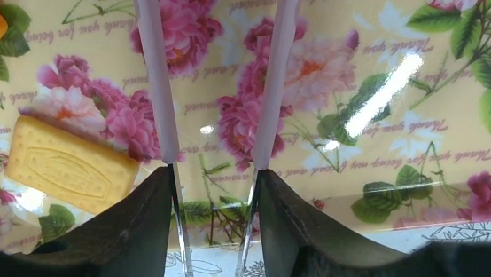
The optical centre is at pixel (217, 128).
### Using the camera's axis convention (x right, y up, z backward), give the vector in centimeters that goes from the gripper's fingertips to the yellow rectangular biscuit.
[-6.8, 0.2, -2.1]

